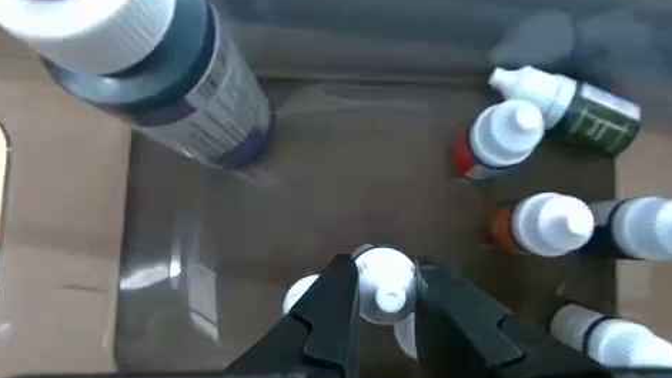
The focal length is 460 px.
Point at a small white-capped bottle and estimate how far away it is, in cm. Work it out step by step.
Pixel: (652, 227)
Edge pixels: (651, 260), (655, 197)
Apparent span = √((655 − 651)² + (260 − 197)²) = 63 px
Actual span ≈ 1.8 cm
Depth = focal length × actual span / apparent span = 460 × 1.8 / 63 = 13.1 cm
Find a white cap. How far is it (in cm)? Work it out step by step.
Pixel: (554, 218)
Edge pixels: (552, 193), (552, 256)
Apparent span = 256 − 193 = 63 px
Actual span ≈ 1.8 cm
Depth = focal length × actual span / apparent span = 460 × 1.8 / 63 = 13.1 cm
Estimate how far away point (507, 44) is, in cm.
15.9
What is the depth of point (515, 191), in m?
0.165
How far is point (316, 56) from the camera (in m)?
0.170
